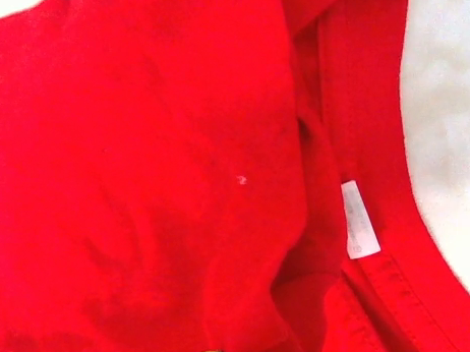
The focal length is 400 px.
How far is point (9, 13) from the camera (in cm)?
16.0
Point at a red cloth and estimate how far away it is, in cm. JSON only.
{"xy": [122, 208], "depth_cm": 14.7}
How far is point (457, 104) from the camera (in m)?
0.132
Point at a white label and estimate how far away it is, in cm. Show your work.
Position in the image: (362, 239)
Opposite edges: (342, 185), (365, 255)
Span in the image = sqrt((365 - 342)^2 + (255 - 185)^2) = 74 px
Real span: about 2.6 cm
Depth = focal length * real span / span in the image = 400 * 2.6 / 74 = 14.1 cm
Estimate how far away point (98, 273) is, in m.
0.151
